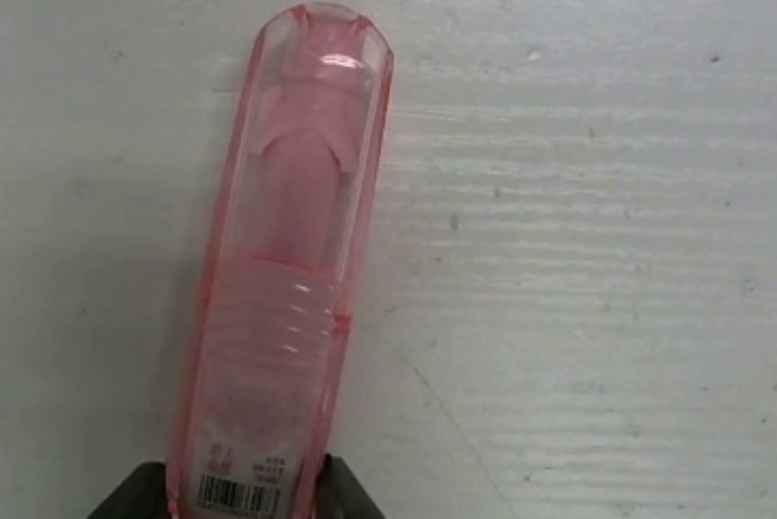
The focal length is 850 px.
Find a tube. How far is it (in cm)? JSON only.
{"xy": [291, 259], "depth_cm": 13.5}
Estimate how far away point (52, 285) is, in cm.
14.5
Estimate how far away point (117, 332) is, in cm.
14.7
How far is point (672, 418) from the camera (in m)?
0.15
